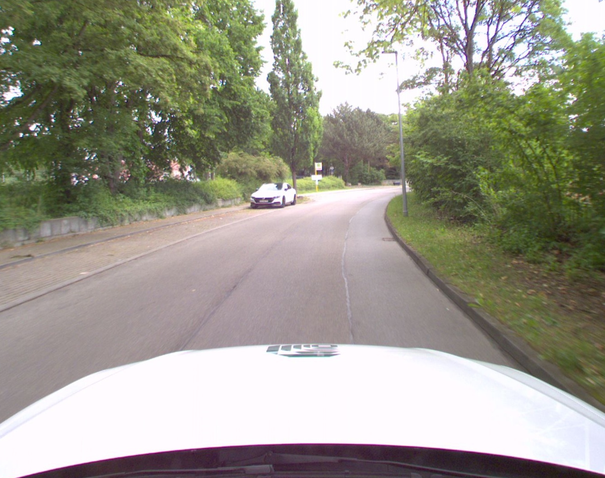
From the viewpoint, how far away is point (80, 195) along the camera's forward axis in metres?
14.3

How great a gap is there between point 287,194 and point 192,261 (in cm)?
1695

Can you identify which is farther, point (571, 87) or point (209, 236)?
point (209, 236)

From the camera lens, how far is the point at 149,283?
663 cm

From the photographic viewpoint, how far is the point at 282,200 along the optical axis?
23952 millimetres

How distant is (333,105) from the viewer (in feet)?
242

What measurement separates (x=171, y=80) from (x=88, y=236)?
4.95 meters

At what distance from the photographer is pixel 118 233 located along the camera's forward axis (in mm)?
12509

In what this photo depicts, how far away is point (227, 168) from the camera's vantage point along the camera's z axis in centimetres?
3008

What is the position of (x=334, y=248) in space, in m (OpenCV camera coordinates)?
(0.72, 0.18, 9.94)

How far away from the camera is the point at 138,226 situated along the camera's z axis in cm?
1452

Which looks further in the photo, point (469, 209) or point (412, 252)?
point (469, 209)

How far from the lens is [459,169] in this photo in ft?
42.4

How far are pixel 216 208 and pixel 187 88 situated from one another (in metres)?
12.1

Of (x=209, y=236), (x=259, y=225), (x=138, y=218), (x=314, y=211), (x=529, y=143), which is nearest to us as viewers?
(x=529, y=143)

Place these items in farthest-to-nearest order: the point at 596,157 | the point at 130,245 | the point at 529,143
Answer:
1. the point at 130,245
2. the point at 529,143
3. the point at 596,157

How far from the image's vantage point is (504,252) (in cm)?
784

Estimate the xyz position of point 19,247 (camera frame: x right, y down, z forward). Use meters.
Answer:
(-6.58, 0.16, 10.13)

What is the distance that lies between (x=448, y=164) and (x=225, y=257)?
8.33 meters

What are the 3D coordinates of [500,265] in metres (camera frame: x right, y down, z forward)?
(2.91, 0.36, 6.59)

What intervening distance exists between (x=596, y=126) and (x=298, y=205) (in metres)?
21.2

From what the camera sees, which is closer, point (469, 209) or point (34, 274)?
point (34, 274)

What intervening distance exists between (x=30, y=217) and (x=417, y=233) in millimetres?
9507
